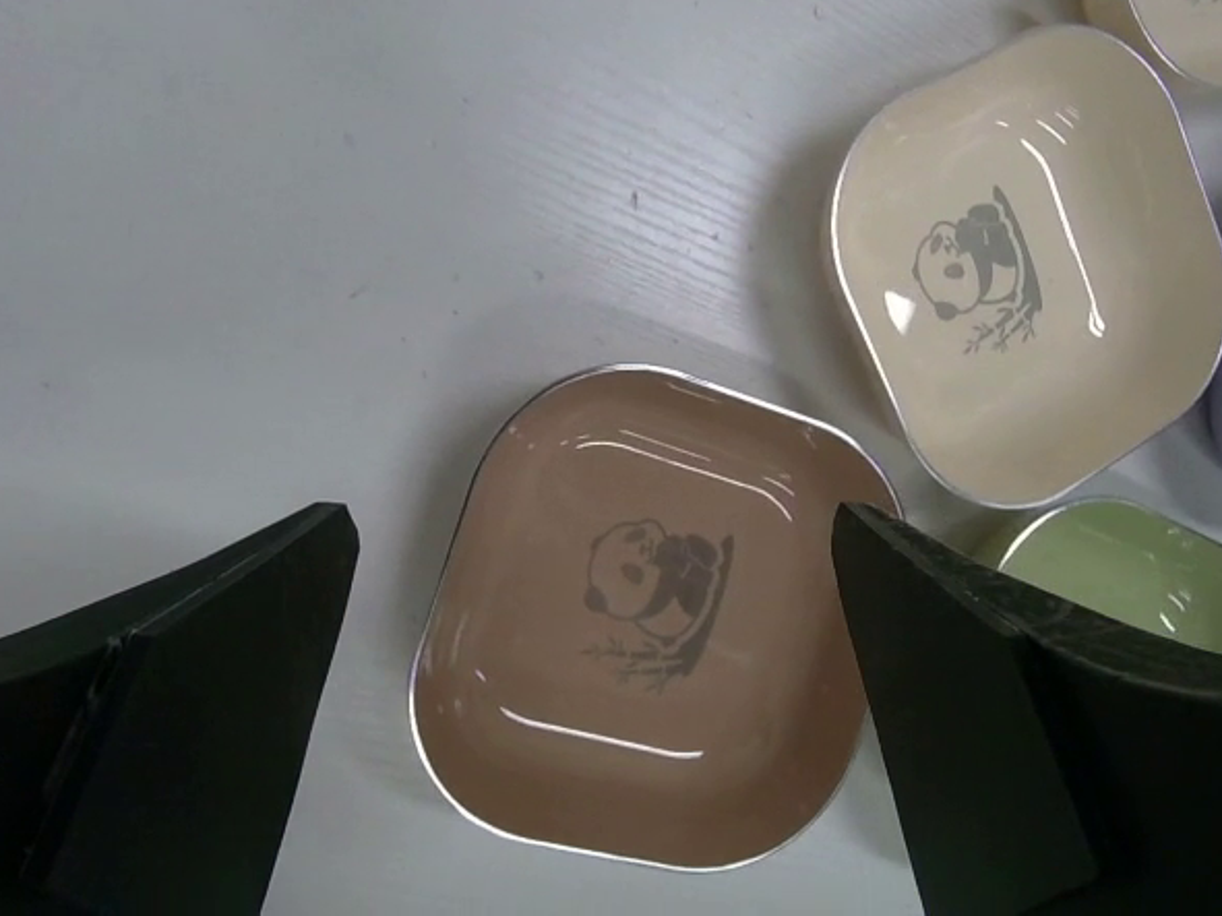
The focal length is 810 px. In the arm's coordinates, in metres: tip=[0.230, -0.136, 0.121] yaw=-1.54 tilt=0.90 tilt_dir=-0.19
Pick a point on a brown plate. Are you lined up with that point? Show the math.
Brown plate: at (637, 689)
Going straight down, the gripper lands at: (513, 475)
Offset right in the image ≈ 0.041 m
Offset up in the image ≈ -0.073 m
Image right, in the arm's axes = (cos(yaw), sin(yaw)) = (cos(-1.54), sin(-1.54)) = (0.031, -1.000)
Image up, in the arm's axes = (-sin(yaw), cos(yaw)) = (1.000, 0.031)
Move = offset right × image right + offset up × image up = 0.041 × (0.031, -1.000) + (-0.073) × (1.000, 0.031) = (-0.072, -0.043) m
Goal = tip + move = (0.230, -0.136) + (-0.072, -0.043) = (0.158, -0.179) m
Length of the move = √((-0.072)² + (-0.043)²) = 0.084 m
Lined up (within 0.02 m)? 0.084 ≥ 0.02, so no
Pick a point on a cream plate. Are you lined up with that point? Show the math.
Cream plate: at (1026, 249)
Going straight down, the gripper lands at: (513, 475)
Offset right in the image ≈ 0.192 m
Offset up in the image ≈ 0.078 m
Image right, in the arm's axes = (cos(yaw), sin(yaw)) = (cos(-1.54), sin(-1.54)) = (0.031, -1.000)
Image up, in the arm's axes = (-sin(yaw), cos(yaw)) = (1.000, 0.031)
Move = offset right × image right + offset up × image up = 0.192 × (0.031, -1.000) + 0.078 × (1.000, 0.031) = (0.084, -0.190) m
Goal = tip + move = (0.230, -0.136) + (0.084, -0.190) = (0.314, -0.326) m
Length of the move = √(0.084² + (-0.190)²) = 0.208 m
Lined up (within 0.02 m)? 0.208 ≥ 0.02, so no
